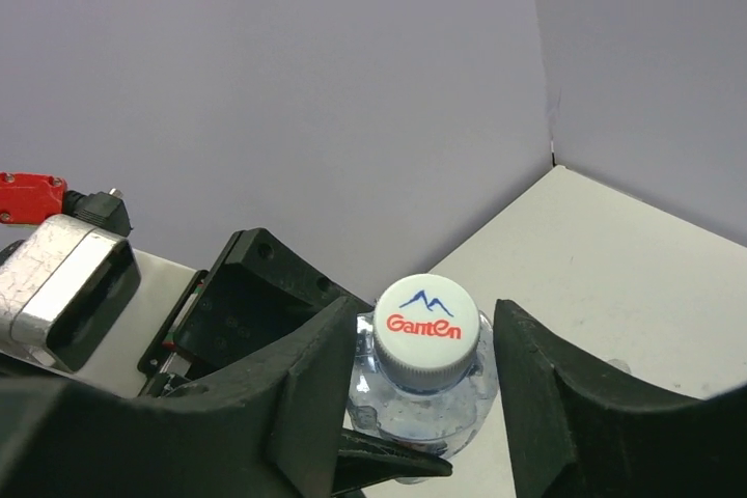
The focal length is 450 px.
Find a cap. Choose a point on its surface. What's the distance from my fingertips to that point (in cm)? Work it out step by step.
Where the fingertips would meet: at (423, 303), depth ≈ 14.9 cm
Cap: at (424, 308), depth ≈ 13.0 cm
Forward = object depth - fingertip depth = 13.0 - 14.9 = -1.9 cm
Right of the fingertips ≈ 0.1 cm
Down from the fingertips ≈ -0.1 cm
Total distance = √(forward² + right² + down²) = √((-1.9)² + 0.1² + (-0.1)²) = 1.9 cm
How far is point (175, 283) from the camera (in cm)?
19.2
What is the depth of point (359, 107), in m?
0.64
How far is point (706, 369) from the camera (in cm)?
62.5
